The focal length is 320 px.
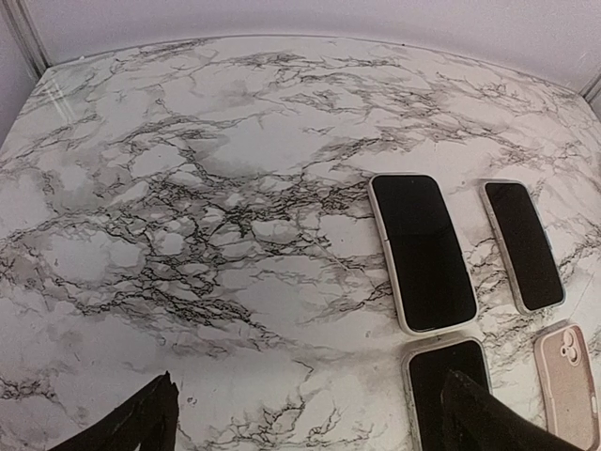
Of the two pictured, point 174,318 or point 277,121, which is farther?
point 277,121

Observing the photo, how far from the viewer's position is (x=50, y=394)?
0.595 ft

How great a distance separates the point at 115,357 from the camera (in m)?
0.207

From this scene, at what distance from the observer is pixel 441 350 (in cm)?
22.3

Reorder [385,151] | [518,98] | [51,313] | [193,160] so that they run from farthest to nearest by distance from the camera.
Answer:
1. [518,98]
2. [385,151]
3. [193,160]
4. [51,313]

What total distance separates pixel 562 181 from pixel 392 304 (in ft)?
1.117

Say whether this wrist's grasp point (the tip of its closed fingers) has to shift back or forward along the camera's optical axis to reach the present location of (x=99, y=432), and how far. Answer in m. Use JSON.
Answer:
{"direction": "back", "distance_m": 0.037}

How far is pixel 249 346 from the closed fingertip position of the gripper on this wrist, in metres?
0.143

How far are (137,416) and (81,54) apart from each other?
1.992ft

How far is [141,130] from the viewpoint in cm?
31.0

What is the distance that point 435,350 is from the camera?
0.223m

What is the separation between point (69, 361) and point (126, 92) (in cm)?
32.3

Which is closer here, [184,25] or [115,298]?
[115,298]

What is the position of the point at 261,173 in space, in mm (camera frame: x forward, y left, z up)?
(296, 43, 56)

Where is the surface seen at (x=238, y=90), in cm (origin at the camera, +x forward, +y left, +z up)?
(34.9, 8.2, 16.9)

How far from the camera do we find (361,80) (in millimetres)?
381

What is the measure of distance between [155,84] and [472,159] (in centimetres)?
40.8

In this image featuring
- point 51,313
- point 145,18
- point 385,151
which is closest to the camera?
point 51,313

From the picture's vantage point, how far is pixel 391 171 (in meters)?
0.314

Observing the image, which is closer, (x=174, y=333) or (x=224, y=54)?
(x=174, y=333)

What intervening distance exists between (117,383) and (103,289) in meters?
0.080

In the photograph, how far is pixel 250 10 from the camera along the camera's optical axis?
404mm

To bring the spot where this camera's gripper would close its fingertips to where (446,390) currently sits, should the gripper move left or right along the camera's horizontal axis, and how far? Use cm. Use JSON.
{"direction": "right", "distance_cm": 4.6}

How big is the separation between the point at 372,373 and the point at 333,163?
197 millimetres

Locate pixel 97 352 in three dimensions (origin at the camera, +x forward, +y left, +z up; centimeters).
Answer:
(20.5, 16.9, -9.7)

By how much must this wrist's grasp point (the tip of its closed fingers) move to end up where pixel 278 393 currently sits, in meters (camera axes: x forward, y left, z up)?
(0.118, 0.021, -0.065)

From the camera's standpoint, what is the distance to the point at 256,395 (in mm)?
209
